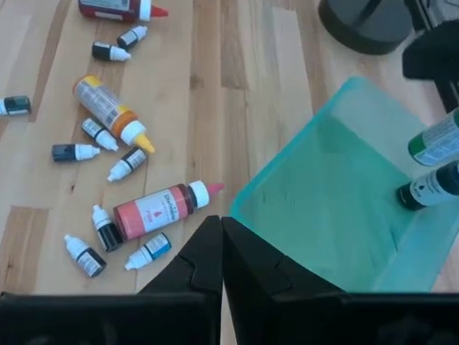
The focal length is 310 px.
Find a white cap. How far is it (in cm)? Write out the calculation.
Pixel: (199, 187)
Edge pixels: (196, 181), (204, 205)
Size in pixels = √((204 − 196)² + (205 − 181)²) = 25 px
Actual size ≈ 2.6 cm
Distance = focal length × actual size ÷ size in pixels = 310 × 2.6 ÷ 25 = 32.2 cm
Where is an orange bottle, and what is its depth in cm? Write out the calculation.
Pixel: (118, 118)
Edge pixels: (80, 79), (153, 152)
Size in pixels = √((153 − 80)² + (152 − 79)²) = 103 px
Actual size ≈ 11.7 cm
Distance = focal length × actual size ÷ size in pixels = 310 × 11.7 ÷ 103 = 35.2 cm
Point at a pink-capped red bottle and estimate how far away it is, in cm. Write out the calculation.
Pixel: (163, 207)
Edge pixels: (117, 225), (224, 185)
Size in pixels = √((224 − 117)² + (225 − 185)²) = 114 px
Actual size ≈ 12.2 cm
Distance = focal length × actual size ÷ size in pixels = 310 × 12.2 ÷ 114 = 33.2 cm
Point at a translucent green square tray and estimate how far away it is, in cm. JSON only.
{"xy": [317, 204], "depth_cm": 37.4}
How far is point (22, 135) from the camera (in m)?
0.35
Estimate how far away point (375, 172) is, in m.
0.41
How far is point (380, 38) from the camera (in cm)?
48.3
